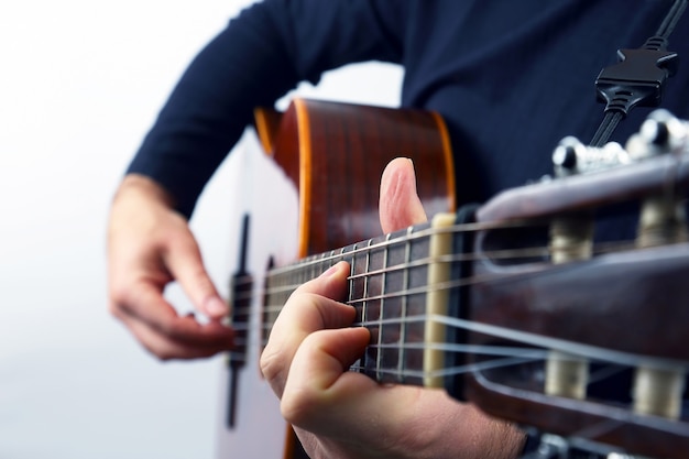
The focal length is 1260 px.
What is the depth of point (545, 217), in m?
0.357
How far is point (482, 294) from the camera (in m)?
0.380
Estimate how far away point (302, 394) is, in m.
0.446
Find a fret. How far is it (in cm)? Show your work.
Location: (414, 306)
Edges: (412, 383), (415, 229)
Span in the image = √((415 - 412)² + (383 - 229)²) = 154 px
Physical span ≈ 5.0 cm
Distance = focal length · physical span / span in the image = 1260 · 5.0 / 154 = 40.9 cm
